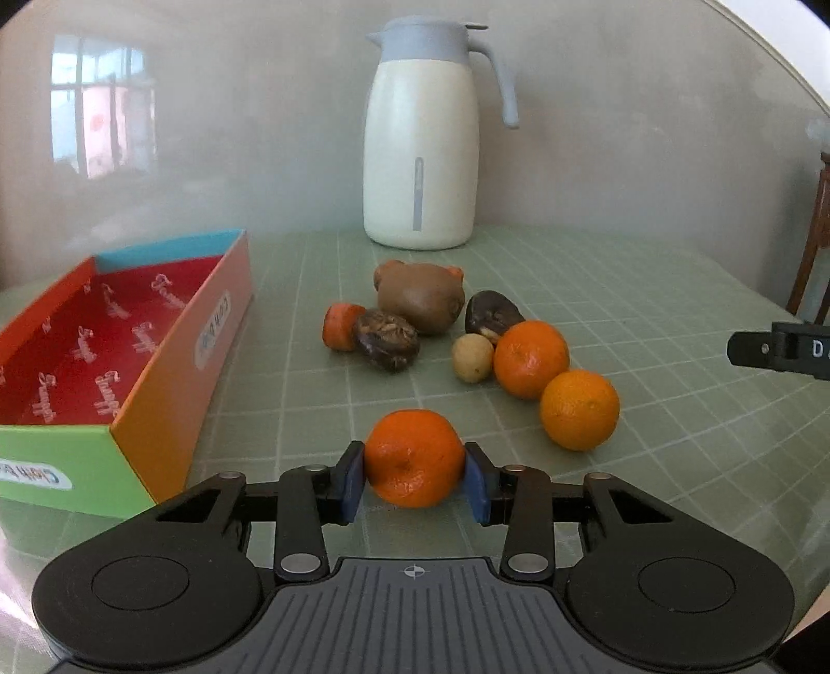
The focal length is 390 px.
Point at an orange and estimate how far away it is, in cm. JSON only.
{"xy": [413, 457], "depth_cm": 12.5}
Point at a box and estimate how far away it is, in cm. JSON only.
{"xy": [110, 366], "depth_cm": 21.3}
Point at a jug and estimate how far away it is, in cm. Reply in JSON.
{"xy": [422, 115], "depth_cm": 32.5}
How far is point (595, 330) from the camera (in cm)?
27.4
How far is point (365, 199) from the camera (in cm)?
40.1
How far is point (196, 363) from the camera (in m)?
0.175
